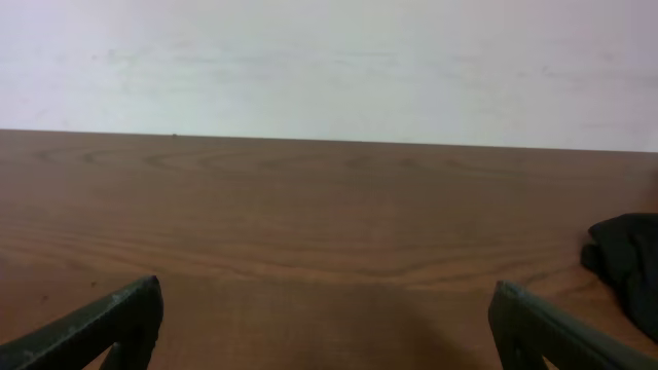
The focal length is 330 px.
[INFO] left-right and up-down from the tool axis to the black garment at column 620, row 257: Right: 278 mm, then down: 123 mm.
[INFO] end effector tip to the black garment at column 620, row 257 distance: 357 mm.
